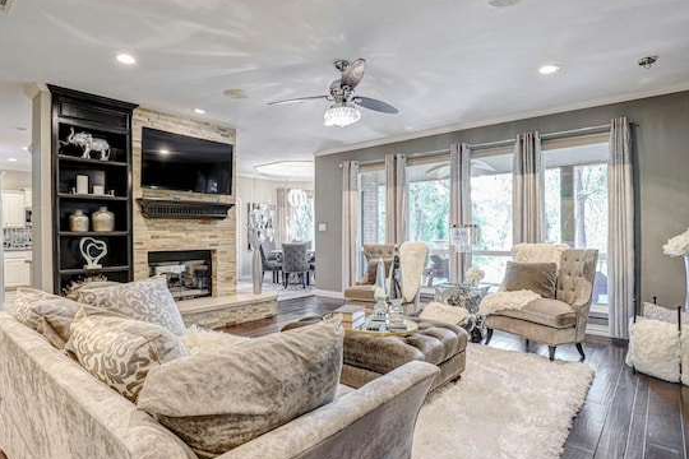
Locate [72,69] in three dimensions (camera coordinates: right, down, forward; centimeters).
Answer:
(-247, -145, 354)

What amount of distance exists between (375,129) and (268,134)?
1619 mm

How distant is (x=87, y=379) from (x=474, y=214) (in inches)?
208

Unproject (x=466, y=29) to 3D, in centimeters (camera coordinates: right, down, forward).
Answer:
(90, -147, 289)

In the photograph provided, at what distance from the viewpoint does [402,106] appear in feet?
15.2

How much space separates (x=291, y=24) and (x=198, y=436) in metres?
2.75

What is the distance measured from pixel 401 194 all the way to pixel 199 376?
544cm

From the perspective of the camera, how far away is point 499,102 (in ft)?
14.8

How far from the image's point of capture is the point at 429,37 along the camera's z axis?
3.00 m

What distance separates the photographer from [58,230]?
4.02 m

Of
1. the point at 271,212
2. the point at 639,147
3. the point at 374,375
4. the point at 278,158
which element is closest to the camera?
the point at 374,375

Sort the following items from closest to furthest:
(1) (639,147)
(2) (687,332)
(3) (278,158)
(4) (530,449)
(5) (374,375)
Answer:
(4) (530,449), (5) (374,375), (2) (687,332), (1) (639,147), (3) (278,158)

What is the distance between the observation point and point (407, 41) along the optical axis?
3.05m

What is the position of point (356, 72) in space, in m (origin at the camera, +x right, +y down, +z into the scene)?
(0.09, -1.22, 3.04)

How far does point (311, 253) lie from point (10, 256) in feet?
19.9

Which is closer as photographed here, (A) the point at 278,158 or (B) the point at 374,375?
(B) the point at 374,375

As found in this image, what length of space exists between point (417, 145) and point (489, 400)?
13.8 feet

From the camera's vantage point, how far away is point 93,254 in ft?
14.4

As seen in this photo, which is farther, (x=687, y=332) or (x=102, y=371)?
(x=687, y=332)

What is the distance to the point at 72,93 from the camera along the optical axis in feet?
13.3

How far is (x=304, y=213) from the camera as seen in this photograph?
10.4 meters

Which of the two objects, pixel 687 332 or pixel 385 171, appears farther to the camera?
pixel 385 171

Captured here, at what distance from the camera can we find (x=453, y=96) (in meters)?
4.29
